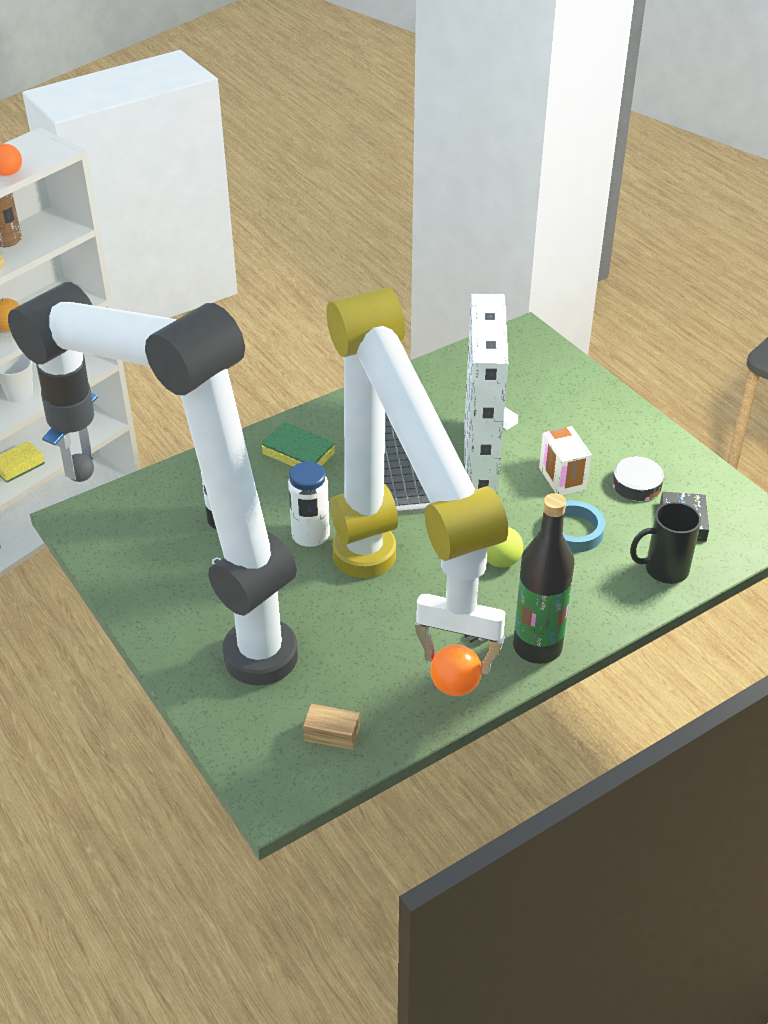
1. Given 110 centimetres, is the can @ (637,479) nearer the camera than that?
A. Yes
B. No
B
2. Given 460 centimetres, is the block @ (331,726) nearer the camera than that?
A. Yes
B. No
A
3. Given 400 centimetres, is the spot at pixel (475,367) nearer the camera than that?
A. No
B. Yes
B
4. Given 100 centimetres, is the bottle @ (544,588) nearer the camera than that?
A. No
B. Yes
A
